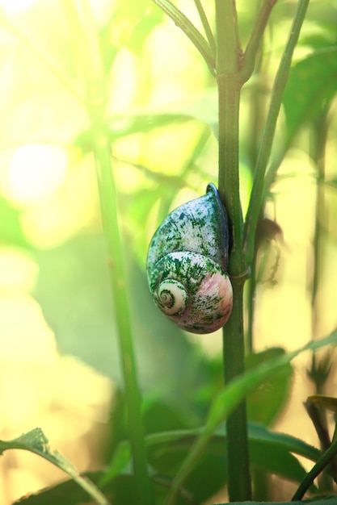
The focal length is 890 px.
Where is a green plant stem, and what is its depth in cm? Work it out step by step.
Pixel: (239, 414)
Endpoints: (234, 280), (239, 499)
Size in the image = sqrt((239 - 234)**2 + (499 - 280)**2) = 219 px
Real size ~ 5.8 cm
Distance from the camera = focal length * real size / size in the image = 890 * 5.8 / 219 = 23.6 cm
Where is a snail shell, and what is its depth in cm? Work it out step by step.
Pixel: (192, 265)
Endpoints: (191, 331), (208, 184)
Size in the image = sqrt((208 - 191)**2 + (331 - 184)**2) = 148 px
Real size ~ 4.2 cm
Distance from the camera = focal length * real size / size in the image = 890 * 4.2 / 148 = 25.3 cm
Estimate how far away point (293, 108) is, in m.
0.286
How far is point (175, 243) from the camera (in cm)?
25.3
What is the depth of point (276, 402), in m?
0.328
